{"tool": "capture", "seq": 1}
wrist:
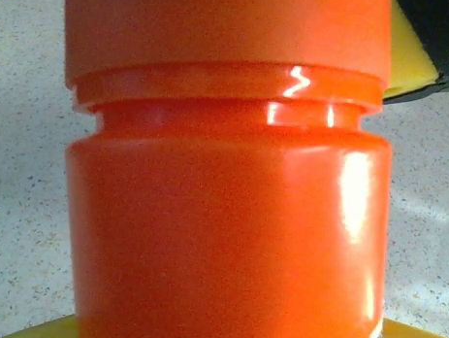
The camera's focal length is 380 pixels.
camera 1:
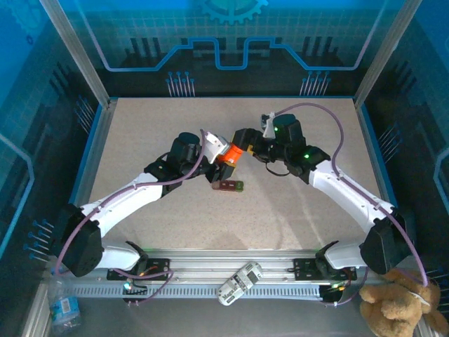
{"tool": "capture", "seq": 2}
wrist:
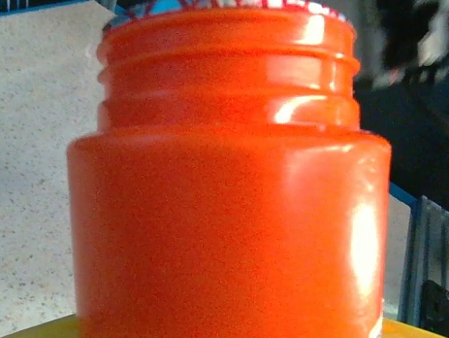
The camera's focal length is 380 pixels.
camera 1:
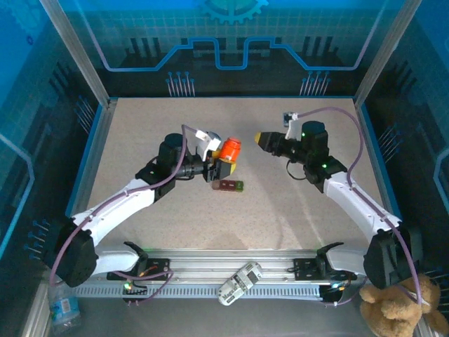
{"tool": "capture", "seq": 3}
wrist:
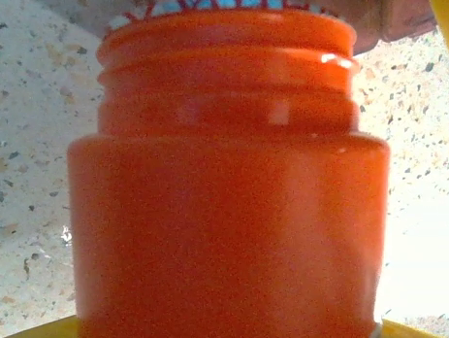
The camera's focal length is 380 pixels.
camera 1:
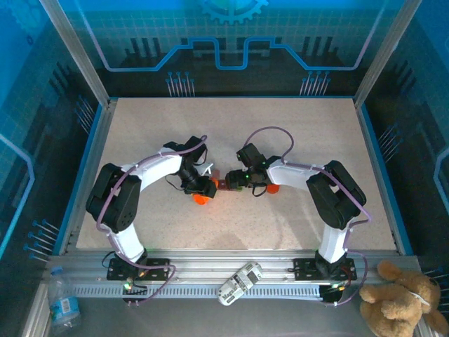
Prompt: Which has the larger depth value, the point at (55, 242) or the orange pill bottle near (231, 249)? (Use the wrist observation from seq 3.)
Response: the point at (55, 242)

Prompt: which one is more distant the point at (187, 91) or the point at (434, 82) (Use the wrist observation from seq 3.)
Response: the point at (434, 82)

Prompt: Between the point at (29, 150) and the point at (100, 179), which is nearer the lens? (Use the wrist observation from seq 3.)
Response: the point at (100, 179)

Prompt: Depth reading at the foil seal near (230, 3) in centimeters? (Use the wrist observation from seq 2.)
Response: about 5.1 cm

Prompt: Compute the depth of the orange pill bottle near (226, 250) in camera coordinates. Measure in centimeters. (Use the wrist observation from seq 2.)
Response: about 4.9 cm

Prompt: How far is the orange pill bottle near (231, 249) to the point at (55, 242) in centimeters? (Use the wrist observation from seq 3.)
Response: about 7.6 cm

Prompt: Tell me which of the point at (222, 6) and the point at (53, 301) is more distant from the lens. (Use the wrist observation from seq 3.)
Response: the point at (53, 301)

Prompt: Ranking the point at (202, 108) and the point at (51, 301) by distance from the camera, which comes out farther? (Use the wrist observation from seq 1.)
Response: the point at (51, 301)

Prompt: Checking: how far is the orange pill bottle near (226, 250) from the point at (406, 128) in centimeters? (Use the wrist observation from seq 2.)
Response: about 67.9 cm

